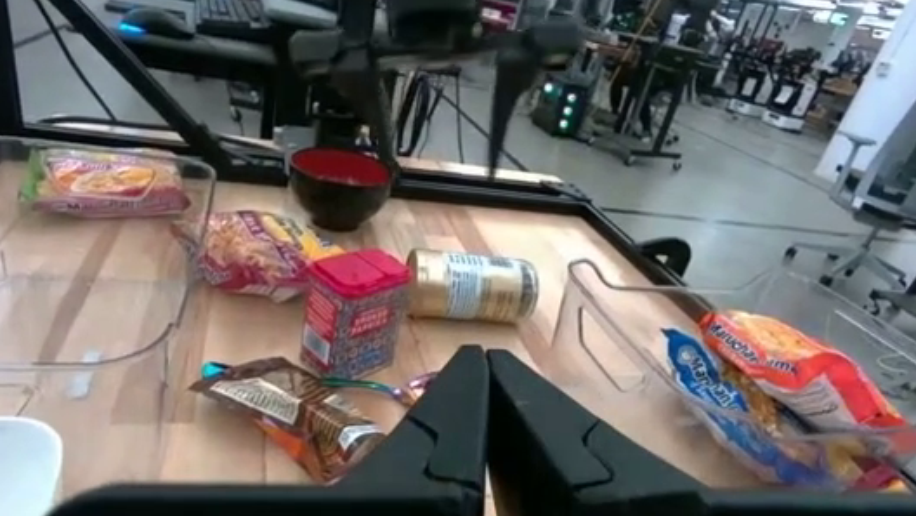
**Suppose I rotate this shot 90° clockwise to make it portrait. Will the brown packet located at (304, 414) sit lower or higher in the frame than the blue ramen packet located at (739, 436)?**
higher

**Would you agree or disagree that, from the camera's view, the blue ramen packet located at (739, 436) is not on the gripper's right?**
disagree

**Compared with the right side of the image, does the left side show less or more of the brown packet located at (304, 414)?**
more

